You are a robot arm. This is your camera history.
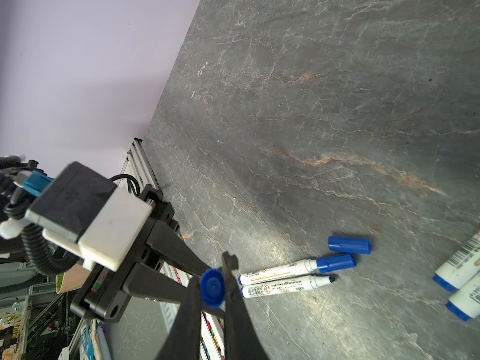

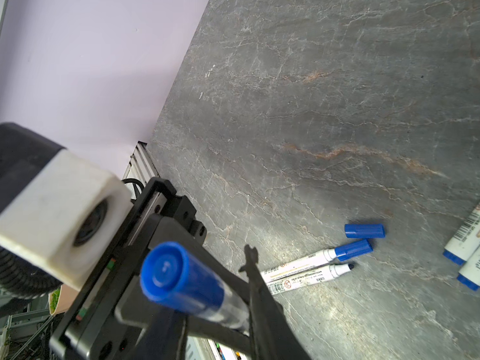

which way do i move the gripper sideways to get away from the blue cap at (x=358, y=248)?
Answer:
left
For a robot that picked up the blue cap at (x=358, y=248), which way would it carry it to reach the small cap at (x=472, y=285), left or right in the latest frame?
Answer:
right
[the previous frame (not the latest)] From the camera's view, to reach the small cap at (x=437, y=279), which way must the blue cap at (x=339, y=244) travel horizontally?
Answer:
right
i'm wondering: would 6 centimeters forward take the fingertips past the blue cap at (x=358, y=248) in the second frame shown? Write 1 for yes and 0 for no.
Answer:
0
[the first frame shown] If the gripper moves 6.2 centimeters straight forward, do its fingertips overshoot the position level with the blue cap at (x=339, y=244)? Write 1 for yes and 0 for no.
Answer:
0
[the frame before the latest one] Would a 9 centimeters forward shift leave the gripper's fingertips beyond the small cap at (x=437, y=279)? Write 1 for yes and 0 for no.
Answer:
1
